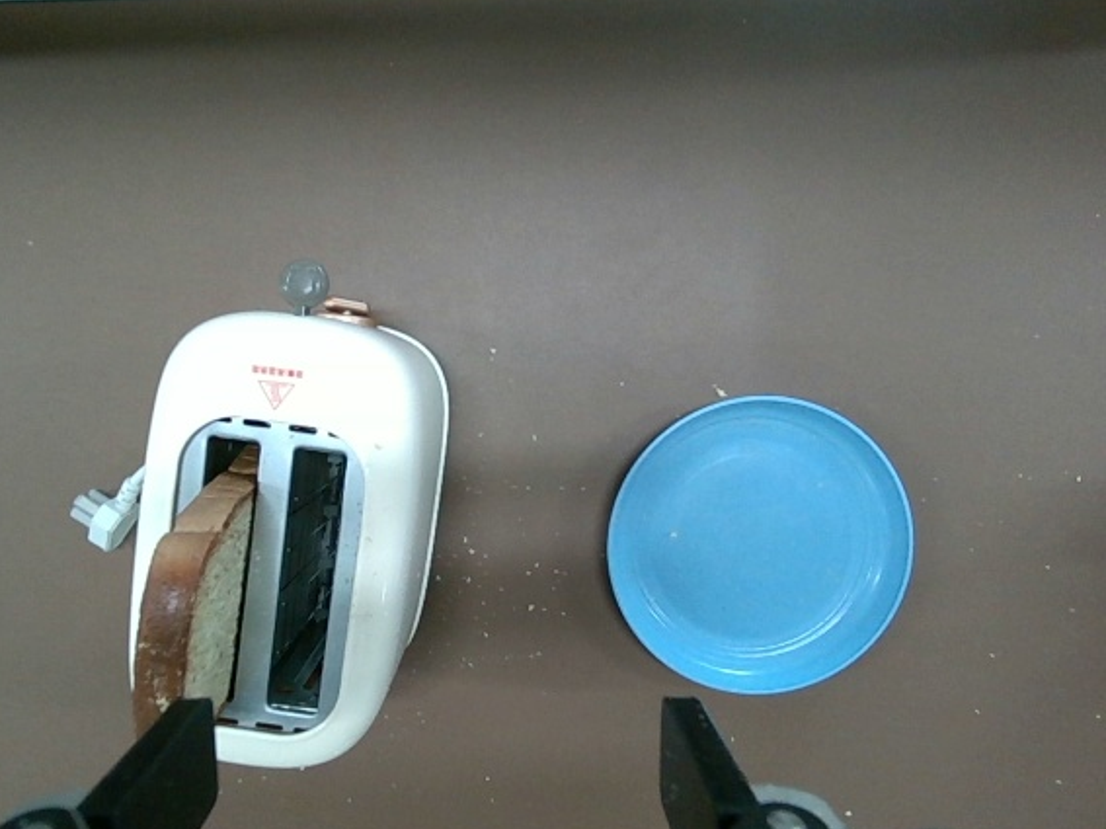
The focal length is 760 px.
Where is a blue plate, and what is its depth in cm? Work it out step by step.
Position in the image: (761, 535)
Opposite edges: (652, 652), (868, 437)
Size in the image = sqrt((868 - 652)^2 + (652 - 437)^2) = 305 px
Actual size ≈ 19.7 cm
Depth = focal length * actual size / size in the image = 760 * 19.7 / 305 = 49.1 cm
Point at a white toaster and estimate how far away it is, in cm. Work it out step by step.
Position in the image: (336, 394)
Opposite edges: (256, 765), (319, 268)
Size in the image = sqrt((319 - 256)^2 + (765 - 268)^2) = 501 px
Actual size ≈ 24.0 cm
Depth = focal length * actual size / size in the image = 760 * 24.0 / 501 = 36.4 cm
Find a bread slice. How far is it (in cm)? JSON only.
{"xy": [194, 590], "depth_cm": 28.4}
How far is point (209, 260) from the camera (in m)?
0.504
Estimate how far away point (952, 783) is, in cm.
52.6
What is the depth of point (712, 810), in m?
0.113
